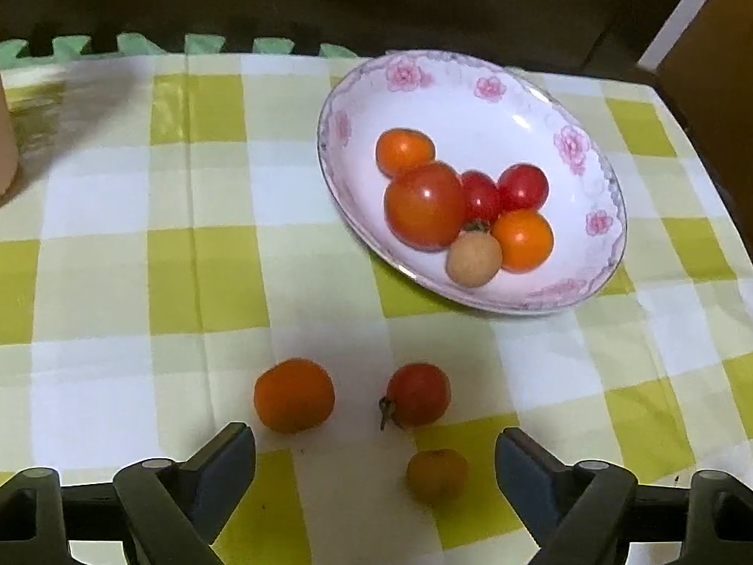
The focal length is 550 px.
Rotate the picture 270 degrees clockwise. Does the small dull-orange fruit at (437, 474) end up above or below the orange fruit at (294, 396)?
A. below B. above
-> B. above
To tow the red tomato at (418, 396) over to the orange fruit at (294, 396), which way should the robot drag it, right or left?
A. left B. right
-> A. left
Measured horizontally, which side edge of the photo is a shorter distance from the flowered plate at (528, 109): left or right?
A. left B. right
-> B. right
